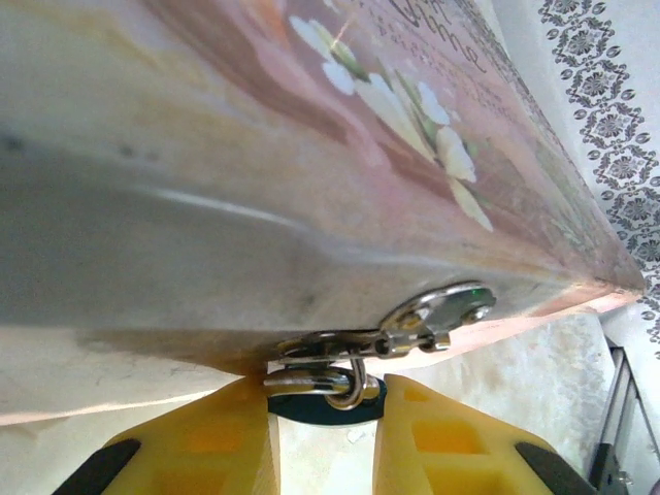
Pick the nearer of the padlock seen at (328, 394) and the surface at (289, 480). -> The padlock seen at (328, 394).
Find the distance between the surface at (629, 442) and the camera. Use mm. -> 515 mm.
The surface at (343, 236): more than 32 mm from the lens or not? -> Yes.
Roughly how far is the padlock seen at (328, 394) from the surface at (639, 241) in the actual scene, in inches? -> 25 in.
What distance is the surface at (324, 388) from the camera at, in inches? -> 3 in.
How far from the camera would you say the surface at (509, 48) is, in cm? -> 60 cm.
